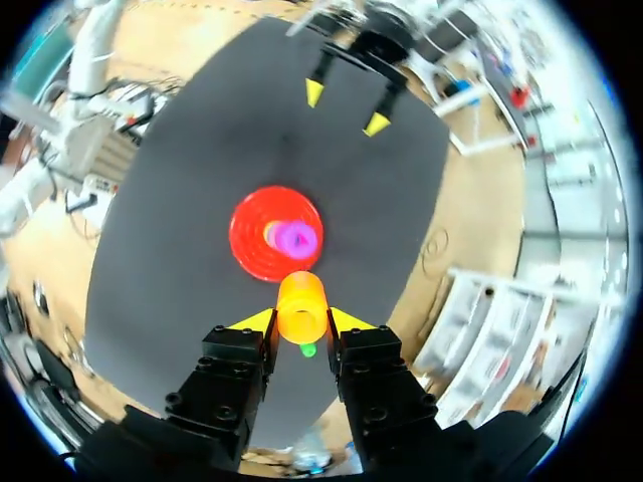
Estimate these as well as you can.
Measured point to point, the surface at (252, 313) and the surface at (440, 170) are 56.3 cm apart.
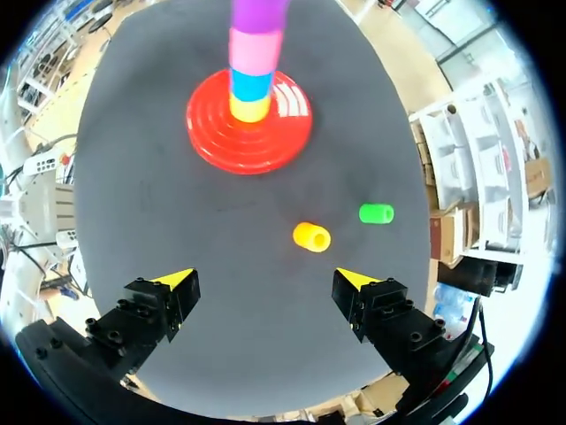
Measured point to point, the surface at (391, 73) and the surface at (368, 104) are 152.0 cm apart.
